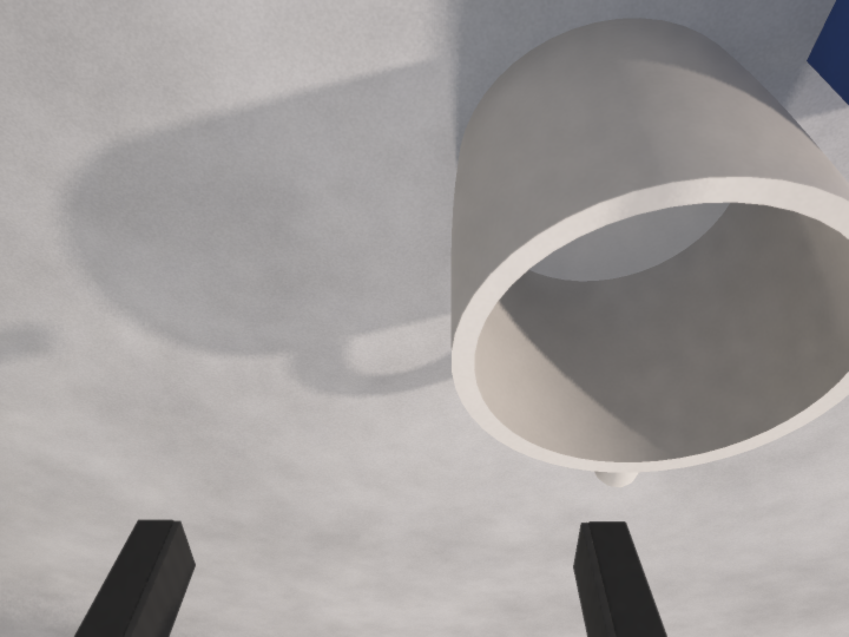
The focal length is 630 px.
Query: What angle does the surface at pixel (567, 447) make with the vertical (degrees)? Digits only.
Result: 0
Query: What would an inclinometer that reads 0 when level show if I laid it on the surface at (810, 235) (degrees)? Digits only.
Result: 89
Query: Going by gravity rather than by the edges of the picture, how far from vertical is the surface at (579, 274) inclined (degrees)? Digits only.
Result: 89
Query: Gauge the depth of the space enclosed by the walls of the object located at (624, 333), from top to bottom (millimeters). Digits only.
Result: 56
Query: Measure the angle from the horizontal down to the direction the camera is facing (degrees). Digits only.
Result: 45
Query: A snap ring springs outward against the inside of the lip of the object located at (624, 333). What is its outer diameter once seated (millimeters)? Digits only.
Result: 67
